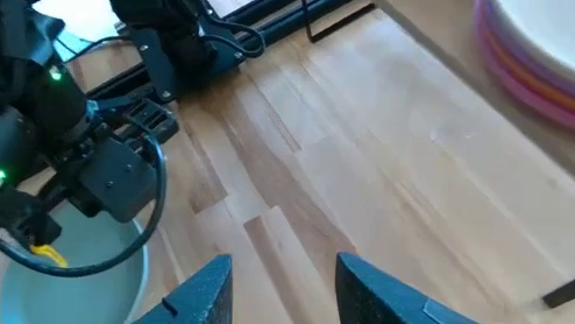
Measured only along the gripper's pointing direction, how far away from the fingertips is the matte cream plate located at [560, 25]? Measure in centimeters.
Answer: 14.5
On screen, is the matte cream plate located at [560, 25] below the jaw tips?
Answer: no
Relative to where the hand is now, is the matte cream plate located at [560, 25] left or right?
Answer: right
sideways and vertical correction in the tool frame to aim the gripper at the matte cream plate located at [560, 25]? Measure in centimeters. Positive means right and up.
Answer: 16.8, 7.7
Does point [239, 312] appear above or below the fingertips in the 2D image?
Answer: below
